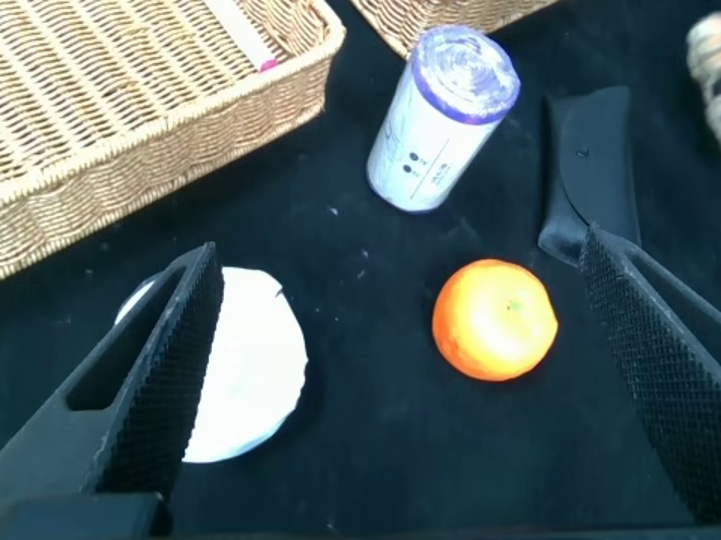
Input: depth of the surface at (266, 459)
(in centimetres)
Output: Looks like 26.6cm.
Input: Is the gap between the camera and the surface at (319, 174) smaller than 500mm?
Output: yes
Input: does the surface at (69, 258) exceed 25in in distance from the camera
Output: no
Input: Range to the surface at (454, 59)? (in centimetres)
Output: 26.4cm from the camera.
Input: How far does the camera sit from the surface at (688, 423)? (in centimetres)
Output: The depth is 8.6cm.
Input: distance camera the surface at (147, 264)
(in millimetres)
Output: Estimated at 292mm.
